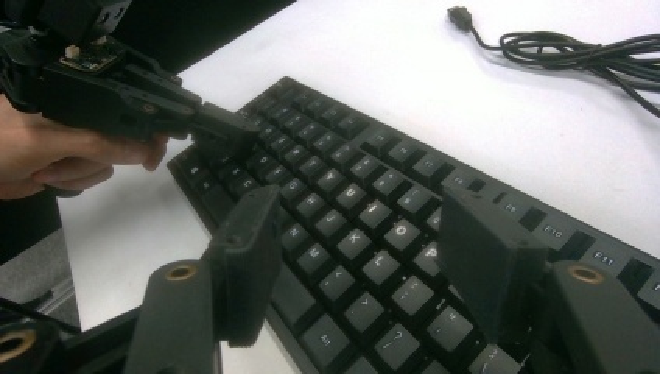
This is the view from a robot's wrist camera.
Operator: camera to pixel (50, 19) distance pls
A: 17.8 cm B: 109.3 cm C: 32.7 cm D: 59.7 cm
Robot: A: 17.8 cm
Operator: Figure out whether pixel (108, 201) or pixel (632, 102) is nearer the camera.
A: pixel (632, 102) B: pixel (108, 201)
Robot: A: pixel (632, 102)
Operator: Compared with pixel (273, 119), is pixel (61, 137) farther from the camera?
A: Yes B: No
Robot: B: No
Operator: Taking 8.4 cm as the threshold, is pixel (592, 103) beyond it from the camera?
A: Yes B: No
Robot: A: Yes
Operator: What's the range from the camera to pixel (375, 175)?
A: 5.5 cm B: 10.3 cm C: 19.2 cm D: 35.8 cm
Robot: C: 19.2 cm
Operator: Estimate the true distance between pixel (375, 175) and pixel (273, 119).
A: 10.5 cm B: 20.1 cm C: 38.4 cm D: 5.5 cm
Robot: A: 10.5 cm
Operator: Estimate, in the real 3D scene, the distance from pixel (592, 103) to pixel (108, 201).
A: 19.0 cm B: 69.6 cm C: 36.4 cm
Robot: C: 36.4 cm
